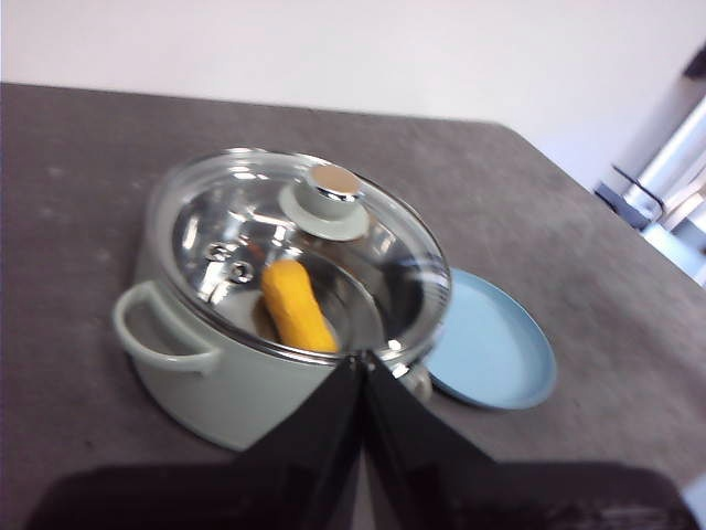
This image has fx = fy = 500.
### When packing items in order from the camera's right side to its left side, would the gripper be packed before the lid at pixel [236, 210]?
yes

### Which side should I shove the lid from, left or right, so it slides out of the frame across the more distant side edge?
left

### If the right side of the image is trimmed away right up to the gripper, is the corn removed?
no

